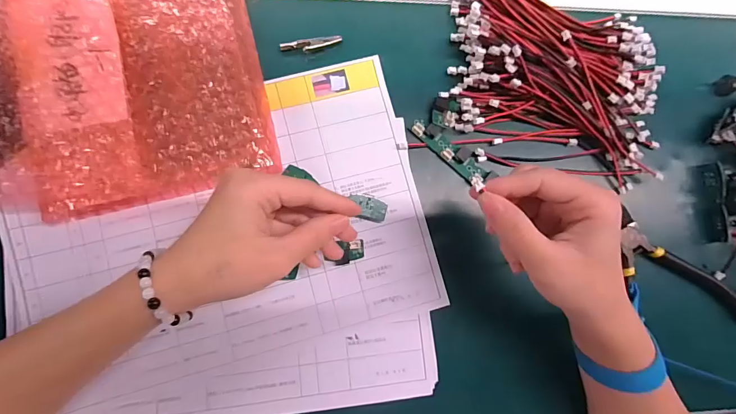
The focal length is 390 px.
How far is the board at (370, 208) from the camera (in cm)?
30.4
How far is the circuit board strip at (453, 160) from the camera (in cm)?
31.9
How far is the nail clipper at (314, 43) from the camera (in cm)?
31.8
